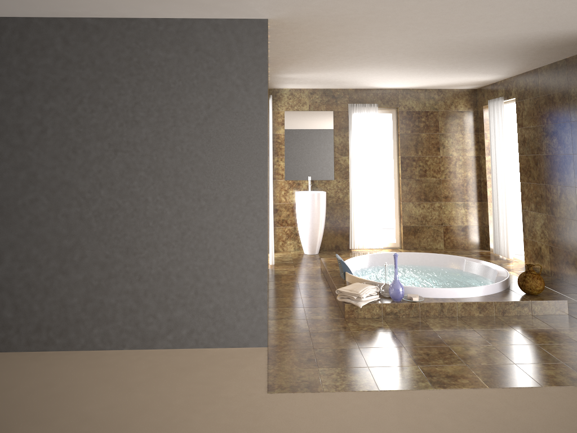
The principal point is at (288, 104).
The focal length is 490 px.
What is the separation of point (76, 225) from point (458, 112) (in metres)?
6.00

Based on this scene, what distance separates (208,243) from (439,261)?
11.5ft

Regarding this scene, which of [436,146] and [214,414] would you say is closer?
[214,414]

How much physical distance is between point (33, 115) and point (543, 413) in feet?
12.7

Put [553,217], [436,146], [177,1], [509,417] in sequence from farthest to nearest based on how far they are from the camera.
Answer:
1. [436,146]
2. [553,217]
3. [177,1]
4. [509,417]

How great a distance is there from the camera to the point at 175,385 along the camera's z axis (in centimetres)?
300

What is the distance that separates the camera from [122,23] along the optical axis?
3843mm

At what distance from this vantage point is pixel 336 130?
7.65 m

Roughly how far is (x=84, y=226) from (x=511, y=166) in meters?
6.15

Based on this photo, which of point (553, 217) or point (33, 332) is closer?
point (33, 332)

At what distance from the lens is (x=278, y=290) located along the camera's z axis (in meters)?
5.19

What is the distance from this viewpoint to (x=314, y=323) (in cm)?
412

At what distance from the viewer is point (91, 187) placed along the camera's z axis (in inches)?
145

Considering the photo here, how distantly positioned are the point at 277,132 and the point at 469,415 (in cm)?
526

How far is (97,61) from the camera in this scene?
380 centimetres

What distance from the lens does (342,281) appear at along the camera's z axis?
5046mm

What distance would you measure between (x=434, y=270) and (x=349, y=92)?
304 cm

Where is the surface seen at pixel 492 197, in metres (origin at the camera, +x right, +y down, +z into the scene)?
(2.99, 1.36, 7.16)

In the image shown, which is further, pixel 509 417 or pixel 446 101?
pixel 446 101

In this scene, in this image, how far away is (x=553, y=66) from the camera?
572 cm

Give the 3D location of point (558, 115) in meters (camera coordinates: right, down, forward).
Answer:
(3.11, 0.13, 5.61)

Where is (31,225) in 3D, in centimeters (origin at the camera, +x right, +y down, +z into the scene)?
(-192, 91, 364)

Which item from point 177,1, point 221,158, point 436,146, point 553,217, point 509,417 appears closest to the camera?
point 509,417
